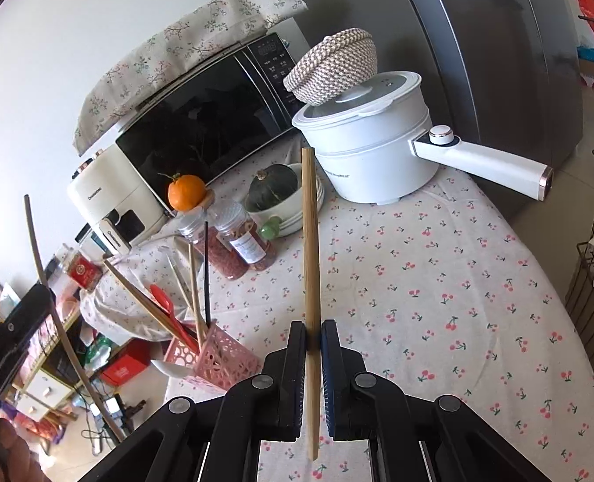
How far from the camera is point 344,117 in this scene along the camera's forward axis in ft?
1.104

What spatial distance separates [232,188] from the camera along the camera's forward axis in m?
0.672

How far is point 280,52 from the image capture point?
1.677ft

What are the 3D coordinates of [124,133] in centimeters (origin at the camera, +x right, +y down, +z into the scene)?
(-39.4, -25.0, 48.9)

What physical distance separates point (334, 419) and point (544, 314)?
11.02 inches

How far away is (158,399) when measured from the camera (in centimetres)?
78.5

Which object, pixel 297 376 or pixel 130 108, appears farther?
pixel 130 108

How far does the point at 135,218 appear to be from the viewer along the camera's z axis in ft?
2.129

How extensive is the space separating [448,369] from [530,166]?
9.49 inches

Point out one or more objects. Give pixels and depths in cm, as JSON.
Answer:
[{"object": "crowded pink holder", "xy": [220, 359], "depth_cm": 29.1}, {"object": "table", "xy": [443, 302], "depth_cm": 27.5}, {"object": "single chopstick", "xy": [312, 258], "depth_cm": 13.4}]

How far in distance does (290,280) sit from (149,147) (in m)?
0.443

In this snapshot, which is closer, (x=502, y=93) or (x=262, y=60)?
(x=502, y=93)

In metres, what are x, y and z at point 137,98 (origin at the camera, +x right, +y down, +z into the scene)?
(-0.340, -0.306, 0.442)

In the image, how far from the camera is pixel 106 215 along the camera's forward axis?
0.604m

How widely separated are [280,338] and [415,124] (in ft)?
1.213

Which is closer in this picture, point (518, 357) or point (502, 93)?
point (518, 357)

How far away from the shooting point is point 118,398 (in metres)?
0.718

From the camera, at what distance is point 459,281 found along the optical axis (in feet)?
0.924
